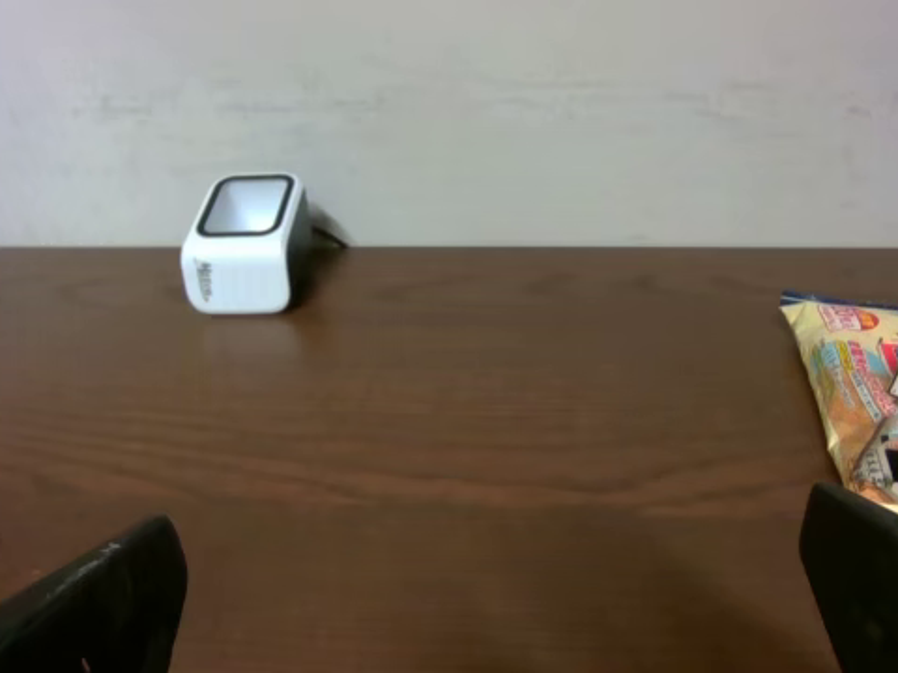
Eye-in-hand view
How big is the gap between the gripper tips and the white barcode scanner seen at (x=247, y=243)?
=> 44.5 cm
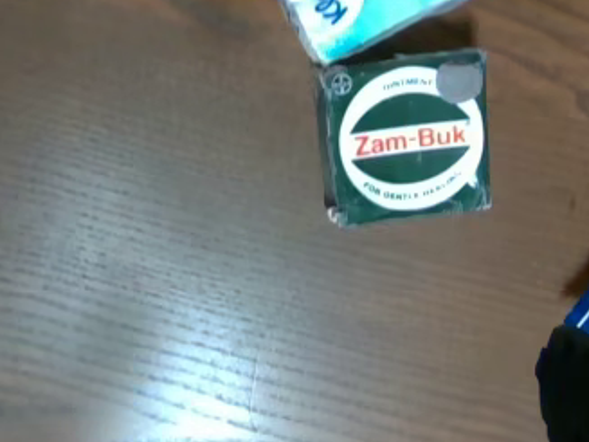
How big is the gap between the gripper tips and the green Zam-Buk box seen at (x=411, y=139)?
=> 14.8 cm
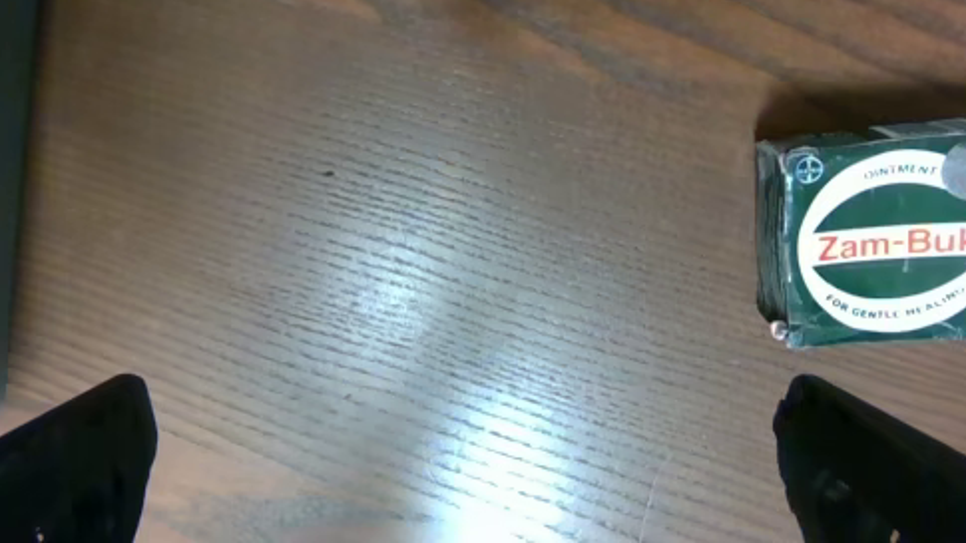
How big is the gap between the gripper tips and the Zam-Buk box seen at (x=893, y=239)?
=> 15.6 cm
